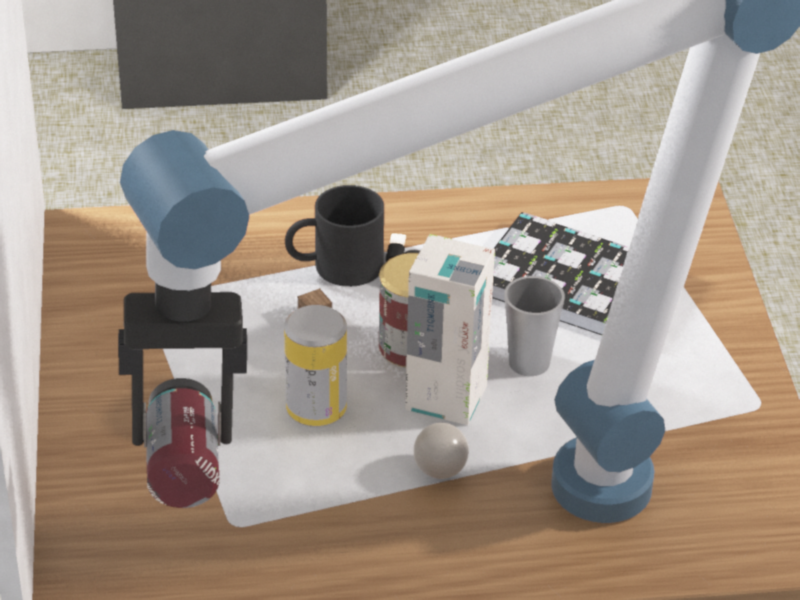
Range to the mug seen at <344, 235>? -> The camera is 2.41m from the mug seen at <344, 235>.
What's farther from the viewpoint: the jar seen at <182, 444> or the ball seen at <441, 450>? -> The ball is farther.
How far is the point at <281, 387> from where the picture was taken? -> Approximately 2.33m.
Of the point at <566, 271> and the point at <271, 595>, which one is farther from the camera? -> The point at <566, 271> is further away.
